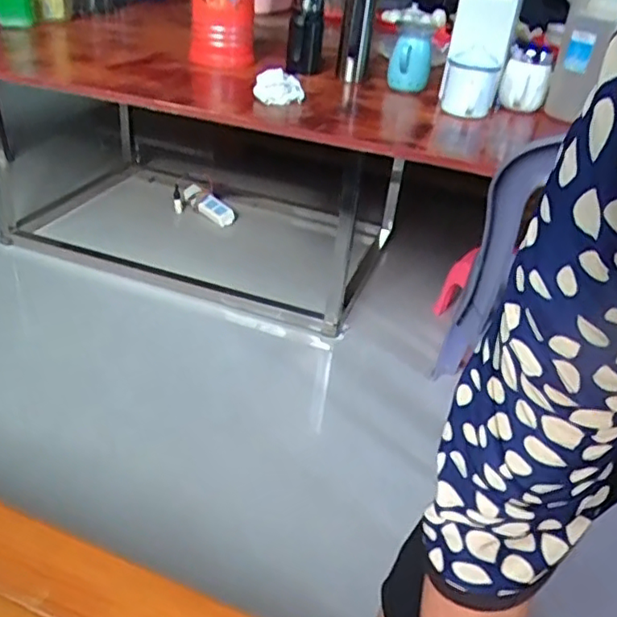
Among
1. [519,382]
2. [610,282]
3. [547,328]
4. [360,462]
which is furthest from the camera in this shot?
[360,462]

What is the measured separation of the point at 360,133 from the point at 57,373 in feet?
2.606

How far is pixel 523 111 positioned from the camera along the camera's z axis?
4.066ft

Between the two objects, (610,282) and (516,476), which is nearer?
(610,282)

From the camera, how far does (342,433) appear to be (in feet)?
4.595

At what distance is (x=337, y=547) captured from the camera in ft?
4.327

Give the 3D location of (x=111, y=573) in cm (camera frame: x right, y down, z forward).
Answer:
(-16.6, 22.4, 52.4)

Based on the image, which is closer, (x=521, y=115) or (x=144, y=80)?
(x=144, y=80)

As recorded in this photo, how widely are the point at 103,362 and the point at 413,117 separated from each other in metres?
0.817

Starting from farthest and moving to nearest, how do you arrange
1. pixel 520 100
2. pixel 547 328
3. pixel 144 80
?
pixel 520 100 > pixel 144 80 > pixel 547 328

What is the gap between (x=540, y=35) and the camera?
7.066ft

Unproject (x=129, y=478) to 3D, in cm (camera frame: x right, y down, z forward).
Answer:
(-35.9, 34.1, 124.0)

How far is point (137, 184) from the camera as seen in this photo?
1869 millimetres

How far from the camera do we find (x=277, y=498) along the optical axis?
1.332 meters

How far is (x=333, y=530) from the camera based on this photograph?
52.35 inches

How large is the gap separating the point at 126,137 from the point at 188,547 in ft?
4.750

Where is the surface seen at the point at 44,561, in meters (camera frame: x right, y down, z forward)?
(-0.224, 0.215, 0.527)

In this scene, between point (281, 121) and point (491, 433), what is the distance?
2.675ft

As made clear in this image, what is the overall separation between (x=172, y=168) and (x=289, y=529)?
3.656ft

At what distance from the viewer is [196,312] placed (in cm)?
136.8

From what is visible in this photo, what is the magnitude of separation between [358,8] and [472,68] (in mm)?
274

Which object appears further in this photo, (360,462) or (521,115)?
(360,462)

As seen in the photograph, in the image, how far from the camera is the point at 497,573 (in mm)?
347
